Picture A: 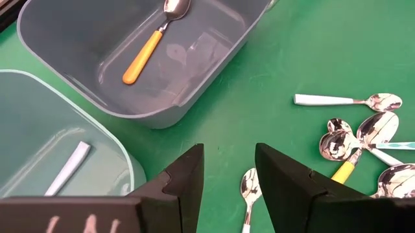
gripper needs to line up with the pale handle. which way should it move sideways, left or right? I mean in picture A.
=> Right
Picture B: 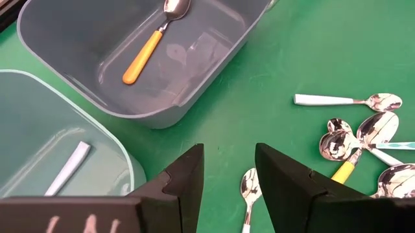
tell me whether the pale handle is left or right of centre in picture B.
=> Right
